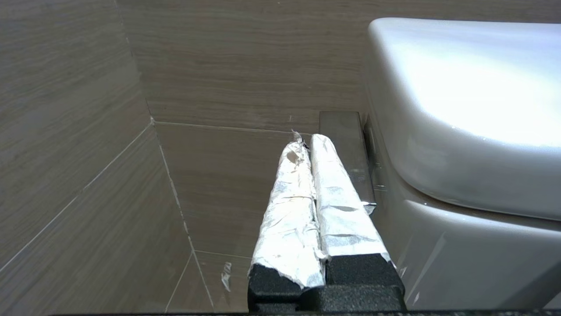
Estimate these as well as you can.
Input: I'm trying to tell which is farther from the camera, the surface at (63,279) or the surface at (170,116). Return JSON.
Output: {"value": "surface at (170,116)"}
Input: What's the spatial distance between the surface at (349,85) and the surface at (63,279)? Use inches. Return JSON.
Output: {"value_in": 15.1}
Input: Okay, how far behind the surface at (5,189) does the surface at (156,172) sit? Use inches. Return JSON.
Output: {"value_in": 8.1}
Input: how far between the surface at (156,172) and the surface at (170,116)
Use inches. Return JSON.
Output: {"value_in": 4.3}
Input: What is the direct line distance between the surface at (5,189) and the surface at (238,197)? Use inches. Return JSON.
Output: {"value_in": 11.1}
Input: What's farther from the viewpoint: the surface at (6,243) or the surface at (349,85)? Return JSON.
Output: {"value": "surface at (349,85)"}
